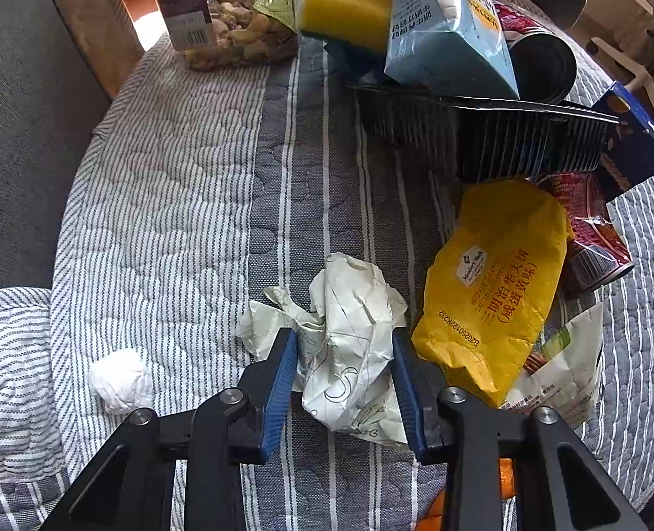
distance from camera to the white tissue ball @ 119,382: 10.6 cm
distance from camera to the yellow wrapper @ 496,281: 12.2 cm
distance from camera to the yellow sponge @ 344,7: 11.3 cm
distance from camera to the black ribbed tray @ 506,144: 8.6 cm
distance from camera to the grey striped quilt @ 193,200: 14.8 cm
distance from camera to the surface at 515,97: 8.8 cm
